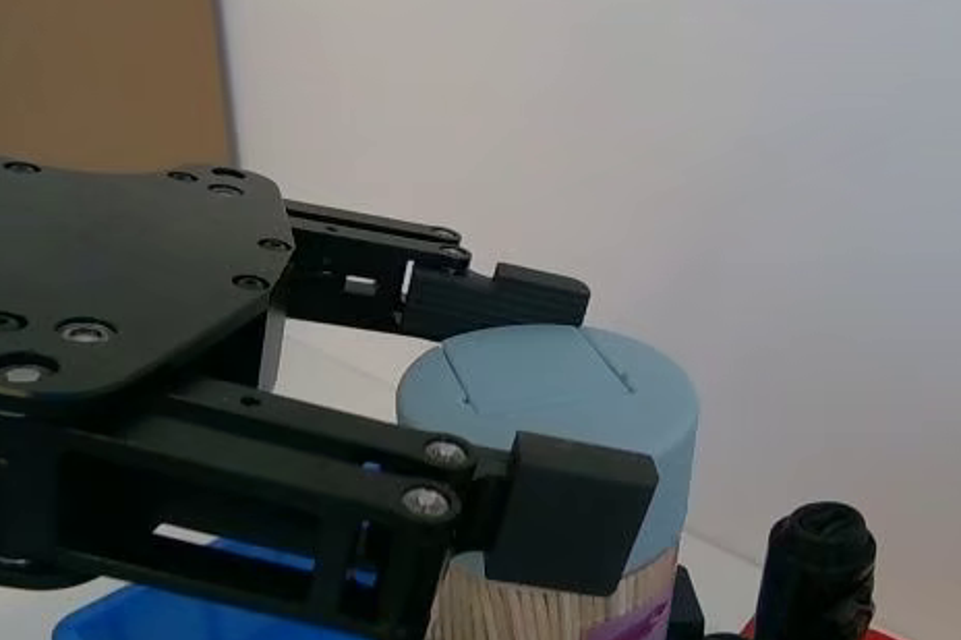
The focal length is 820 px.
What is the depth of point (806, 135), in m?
0.42
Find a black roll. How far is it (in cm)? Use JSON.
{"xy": [814, 605], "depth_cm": 29.4}
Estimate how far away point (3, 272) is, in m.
0.10
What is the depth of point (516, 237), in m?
0.58
